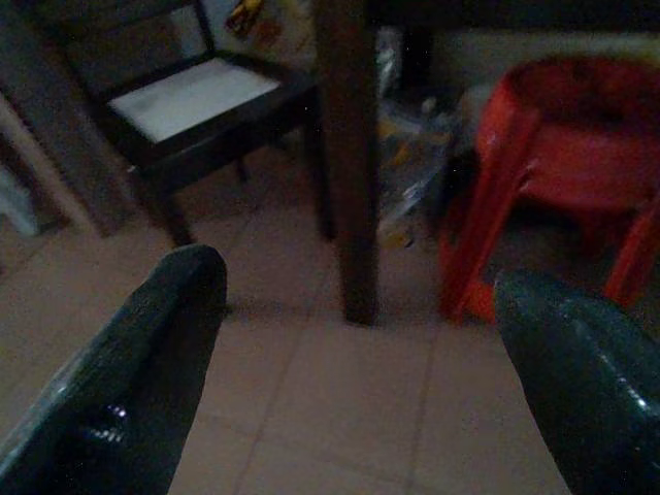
**Question:** Depth of the spot at pixel 301,404 from the viewer, in cm? A rough figure will do. Number only.
**Answer:** 81

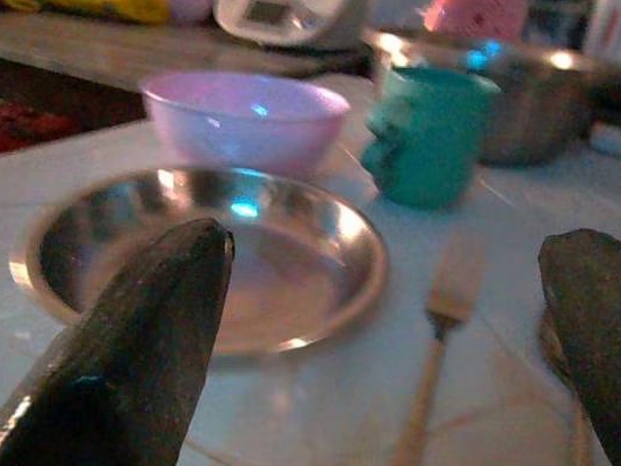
**Question:** Depth of the spot at pixel 488,383 from the viewer, in cm? A rough figure will do. Number only.
**Answer:** 19

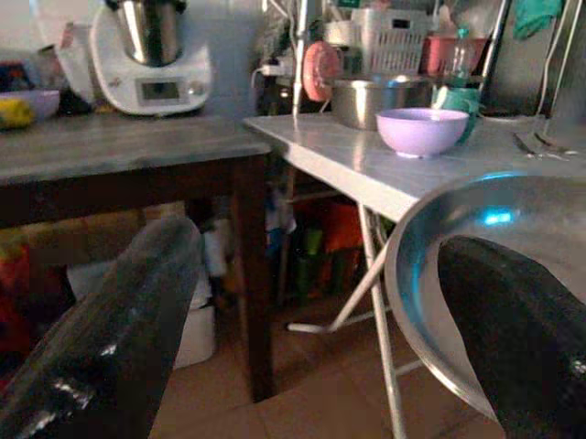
**Question:** Depth of the spot at pixel 380,333 from the viewer, in cm? A rough figure will do. Number only.
**Answer:** 88

